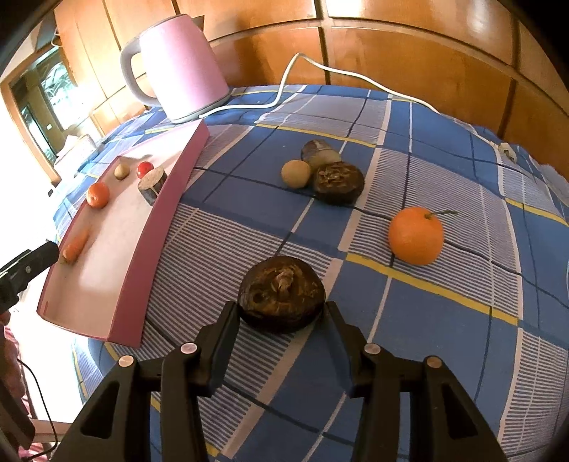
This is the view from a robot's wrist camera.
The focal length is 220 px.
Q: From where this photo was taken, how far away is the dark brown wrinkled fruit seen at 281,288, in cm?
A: About 11 cm from the camera.
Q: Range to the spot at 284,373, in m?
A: Somewhere near 0.11 m.
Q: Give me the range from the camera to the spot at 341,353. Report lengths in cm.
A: Approximately 8 cm.
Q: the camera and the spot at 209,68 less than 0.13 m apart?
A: No
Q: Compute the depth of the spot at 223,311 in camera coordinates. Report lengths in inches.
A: I'd estimate 4 in.
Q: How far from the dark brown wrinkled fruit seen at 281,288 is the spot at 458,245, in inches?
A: It's about 6 in.
